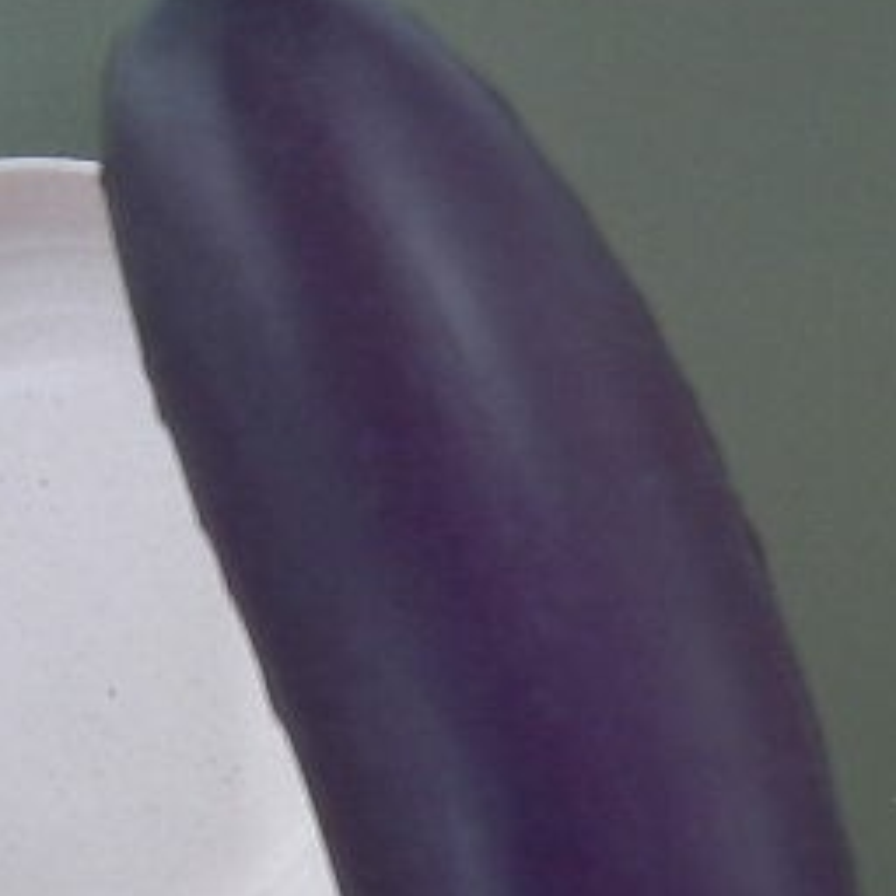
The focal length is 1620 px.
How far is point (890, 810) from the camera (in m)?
0.341
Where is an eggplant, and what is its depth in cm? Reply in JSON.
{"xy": [477, 526], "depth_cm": 10.7}
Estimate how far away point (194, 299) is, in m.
0.112
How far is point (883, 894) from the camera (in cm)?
34.2
